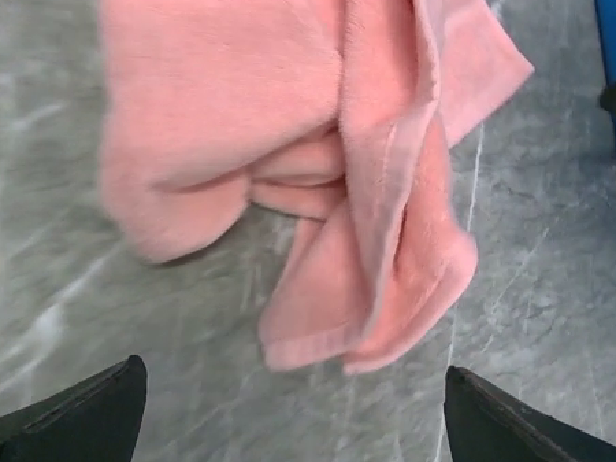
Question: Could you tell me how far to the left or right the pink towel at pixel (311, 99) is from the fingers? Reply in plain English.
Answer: Approximately 0.1 inches to the right.

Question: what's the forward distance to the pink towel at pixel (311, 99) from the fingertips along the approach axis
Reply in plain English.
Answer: Roughly 6.1 inches ahead of the tips.

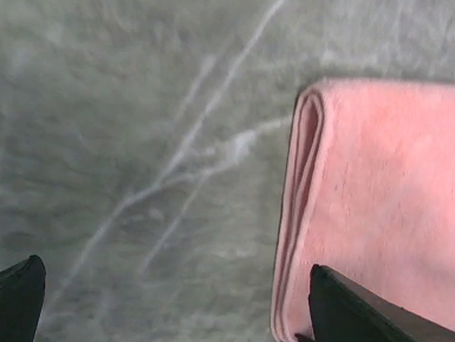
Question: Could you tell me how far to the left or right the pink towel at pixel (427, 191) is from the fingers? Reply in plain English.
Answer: Approximately 5.9 inches to the right.

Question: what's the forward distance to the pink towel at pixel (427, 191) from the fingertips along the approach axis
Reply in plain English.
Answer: Roughly 4.5 inches ahead of the tips.

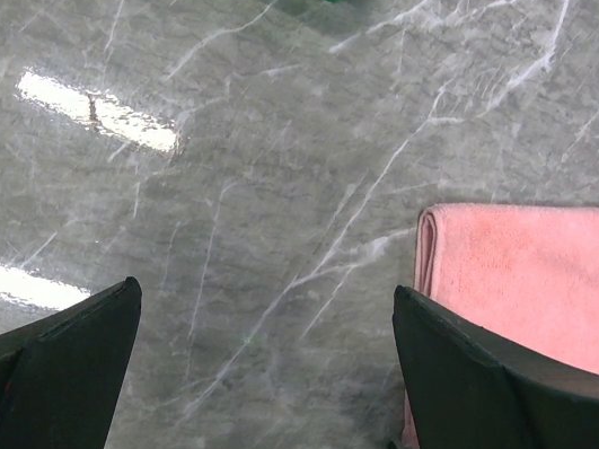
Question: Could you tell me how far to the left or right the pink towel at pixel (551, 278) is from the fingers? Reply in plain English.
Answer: Approximately 8.1 inches to the right.

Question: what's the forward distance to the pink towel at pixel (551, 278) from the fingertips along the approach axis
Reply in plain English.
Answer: Roughly 4.3 inches ahead of the tips.

